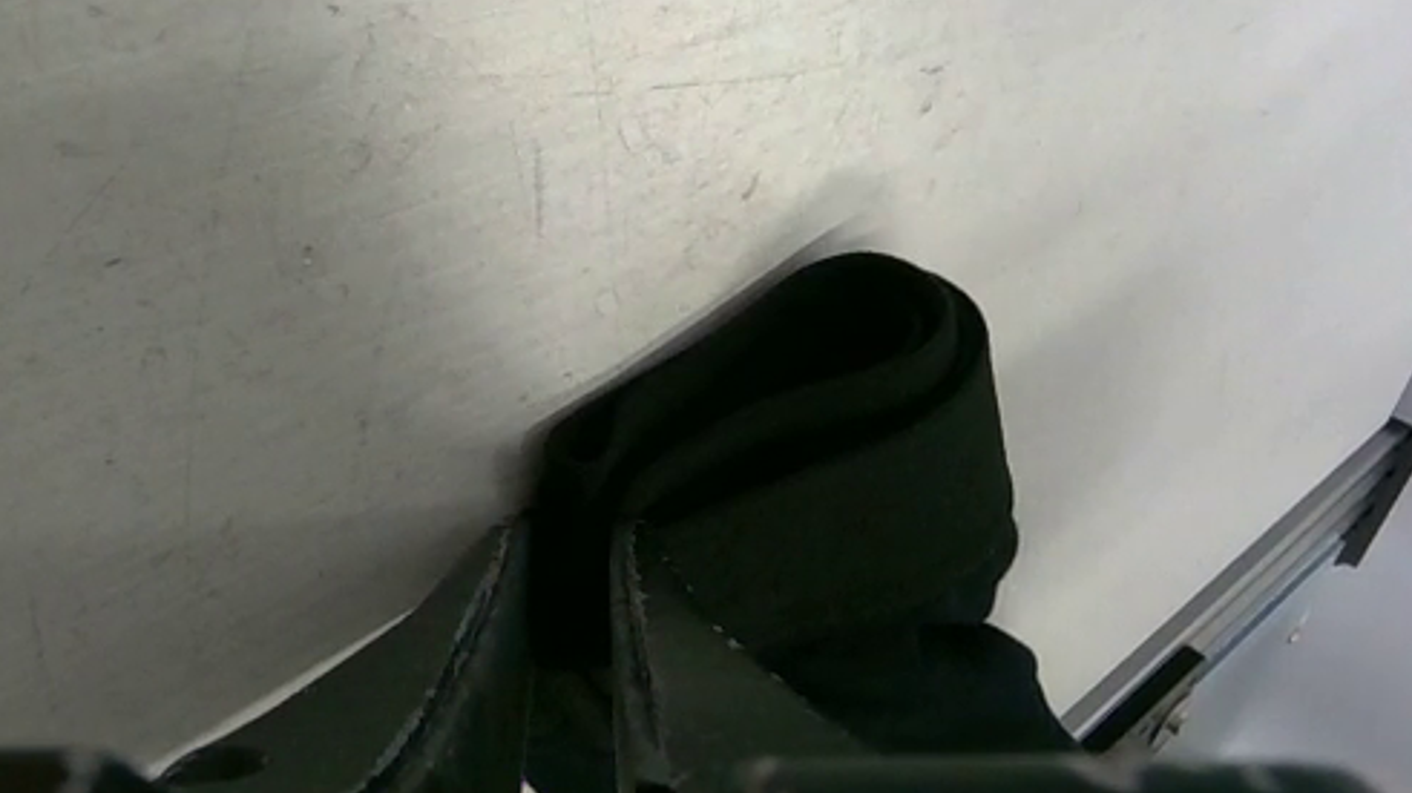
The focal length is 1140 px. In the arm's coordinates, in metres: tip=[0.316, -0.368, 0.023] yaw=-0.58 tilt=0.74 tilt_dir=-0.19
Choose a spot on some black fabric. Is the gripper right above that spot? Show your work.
Black fabric: at (812, 461)
Spot straight below the gripper: (574, 539)
Offset right in the picture: about 0.031 m
Offset up in the picture: about 0.006 m
Picture right, in the arm's axes = (cos(yaw), sin(yaw)) = (cos(-0.58), sin(-0.58)) = (0.836, -0.548)
Picture up, in the arm's axes = (-sin(yaw), cos(yaw)) = (0.548, 0.836)
Move = offset right * picture right + offset up * picture up = 0.031 * (0.836, -0.548) + 0.006 * (0.548, 0.836) = (0.029, -0.012) m
Goal = tip + move = (0.316, -0.368) + (0.029, -0.012) = (0.345, -0.380) m
Distance to move = sqrt(0.029^2 + (-0.012)^2) = 0.031 m
Lined up (within 0.02 m)? 0.031 >= 0.02, so no
